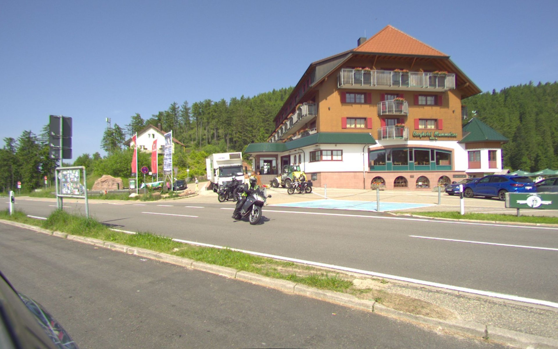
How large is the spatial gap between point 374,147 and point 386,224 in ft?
87.3

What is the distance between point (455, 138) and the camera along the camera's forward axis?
3572 centimetres

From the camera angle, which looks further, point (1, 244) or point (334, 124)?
point (334, 124)

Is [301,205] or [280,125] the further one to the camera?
[280,125]

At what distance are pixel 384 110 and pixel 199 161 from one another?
47.6m

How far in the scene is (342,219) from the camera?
1044 cm

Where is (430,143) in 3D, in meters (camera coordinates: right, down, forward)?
(19.01, -3.54, 35.28)

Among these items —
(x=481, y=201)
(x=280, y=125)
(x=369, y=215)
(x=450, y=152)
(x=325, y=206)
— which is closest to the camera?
(x=369, y=215)

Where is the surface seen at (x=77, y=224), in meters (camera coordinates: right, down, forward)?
(-5.32, 1.34, 7.81)

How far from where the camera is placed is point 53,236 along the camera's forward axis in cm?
806

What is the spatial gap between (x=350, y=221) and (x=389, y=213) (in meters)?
3.24

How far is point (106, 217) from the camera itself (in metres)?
12.6

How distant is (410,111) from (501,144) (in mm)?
11679

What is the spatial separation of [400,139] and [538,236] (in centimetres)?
2930

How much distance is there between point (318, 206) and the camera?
1642 cm

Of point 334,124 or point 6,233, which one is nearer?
point 6,233

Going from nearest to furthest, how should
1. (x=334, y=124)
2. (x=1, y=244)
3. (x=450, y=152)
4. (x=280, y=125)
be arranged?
(x=1, y=244) < (x=334, y=124) < (x=450, y=152) < (x=280, y=125)

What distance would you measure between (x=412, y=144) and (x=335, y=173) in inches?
424

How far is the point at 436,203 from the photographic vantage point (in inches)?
660

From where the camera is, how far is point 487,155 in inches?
1367

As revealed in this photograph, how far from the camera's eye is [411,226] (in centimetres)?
844

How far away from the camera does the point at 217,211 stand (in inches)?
561

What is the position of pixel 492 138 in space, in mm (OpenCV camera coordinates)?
(25794, -4090, 34299)
